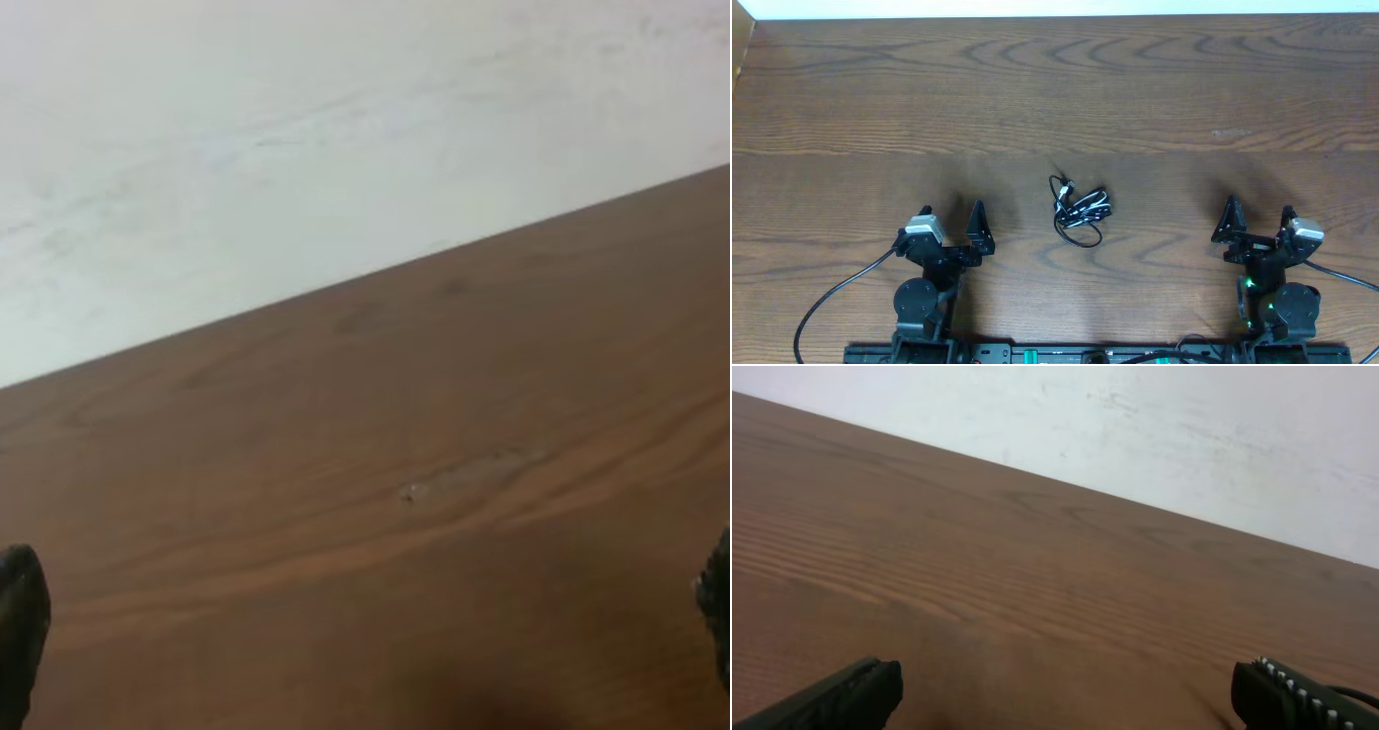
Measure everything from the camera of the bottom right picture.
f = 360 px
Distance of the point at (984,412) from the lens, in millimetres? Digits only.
555

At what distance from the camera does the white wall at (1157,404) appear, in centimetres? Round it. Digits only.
53

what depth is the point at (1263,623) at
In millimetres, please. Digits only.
423

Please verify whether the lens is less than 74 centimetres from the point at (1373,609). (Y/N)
Y

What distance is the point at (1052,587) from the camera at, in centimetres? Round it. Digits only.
38

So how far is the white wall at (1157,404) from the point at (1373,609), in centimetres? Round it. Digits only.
45

